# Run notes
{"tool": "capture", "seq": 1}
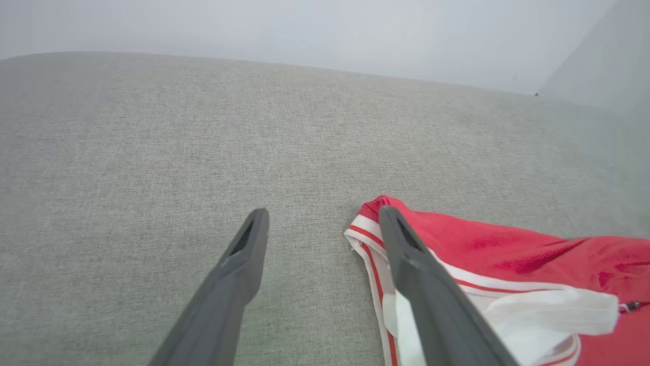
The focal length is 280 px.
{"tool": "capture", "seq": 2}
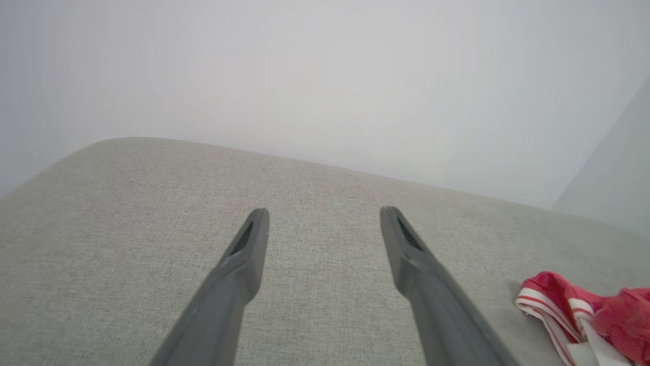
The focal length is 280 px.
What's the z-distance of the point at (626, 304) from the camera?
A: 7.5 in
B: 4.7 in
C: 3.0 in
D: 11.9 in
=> A: 7.5 in
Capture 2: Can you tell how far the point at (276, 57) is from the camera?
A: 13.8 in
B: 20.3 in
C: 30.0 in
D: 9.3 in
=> B: 20.3 in
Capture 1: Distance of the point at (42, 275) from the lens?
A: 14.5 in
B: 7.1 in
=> B: 7.1 in
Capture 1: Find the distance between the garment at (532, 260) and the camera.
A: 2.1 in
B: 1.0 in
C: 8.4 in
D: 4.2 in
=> C: 8.4 in
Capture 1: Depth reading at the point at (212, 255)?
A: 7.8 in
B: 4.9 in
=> A: 7.8 in
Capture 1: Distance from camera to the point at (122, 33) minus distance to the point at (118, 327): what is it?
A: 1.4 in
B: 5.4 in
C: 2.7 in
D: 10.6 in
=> D: 10.6 in
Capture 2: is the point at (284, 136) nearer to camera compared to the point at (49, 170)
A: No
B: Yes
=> A: No
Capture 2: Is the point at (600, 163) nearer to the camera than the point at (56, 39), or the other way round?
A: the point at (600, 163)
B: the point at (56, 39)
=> B: the point at (56, 39)
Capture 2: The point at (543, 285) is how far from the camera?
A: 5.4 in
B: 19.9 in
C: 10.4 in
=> C: 10.4 in
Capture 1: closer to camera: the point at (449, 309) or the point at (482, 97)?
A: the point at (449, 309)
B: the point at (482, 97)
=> A: the point at (449, 309)
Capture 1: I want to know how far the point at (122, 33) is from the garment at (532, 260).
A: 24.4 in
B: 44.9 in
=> A: 24.4 in
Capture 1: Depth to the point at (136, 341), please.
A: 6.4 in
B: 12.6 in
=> A: 6.4 in
